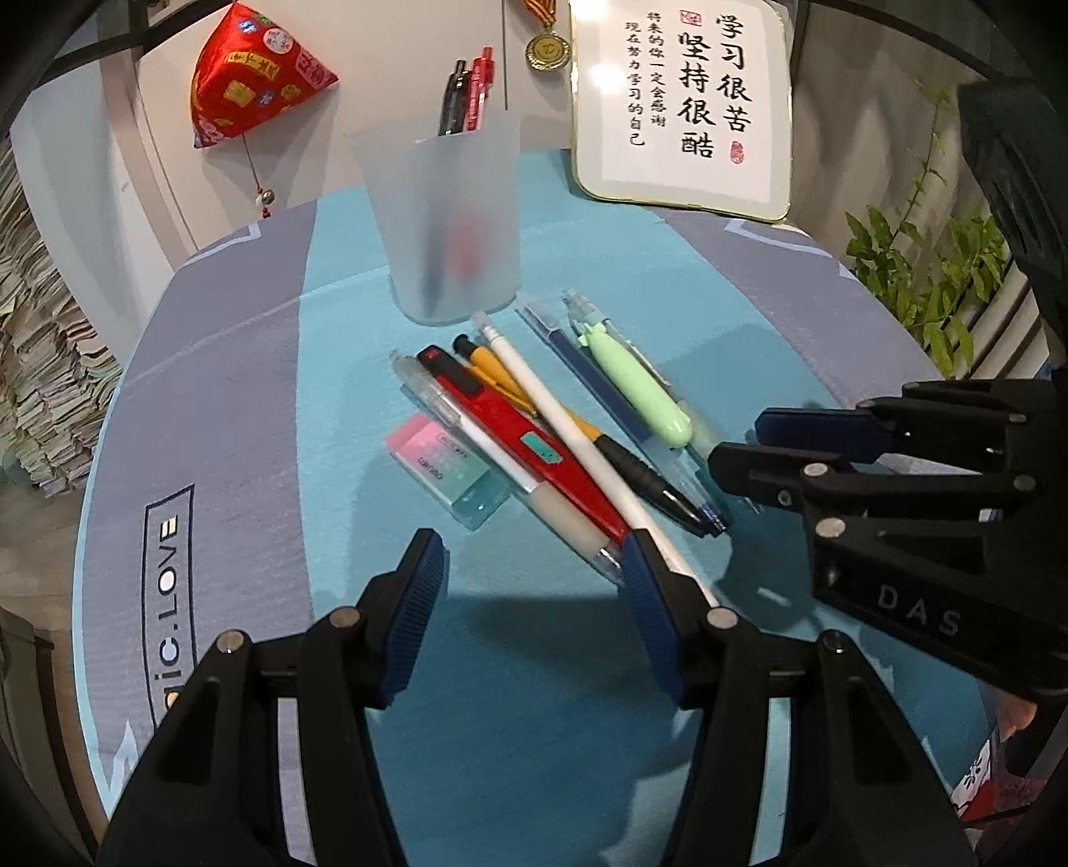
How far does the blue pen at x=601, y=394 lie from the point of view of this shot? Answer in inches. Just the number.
6.6
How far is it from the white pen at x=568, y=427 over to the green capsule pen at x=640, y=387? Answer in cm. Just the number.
3.4
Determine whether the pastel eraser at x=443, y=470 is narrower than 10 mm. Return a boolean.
false
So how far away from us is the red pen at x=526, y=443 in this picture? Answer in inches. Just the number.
5.8
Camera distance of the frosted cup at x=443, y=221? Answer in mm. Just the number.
150
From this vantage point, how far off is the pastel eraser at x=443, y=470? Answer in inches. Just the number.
5.5
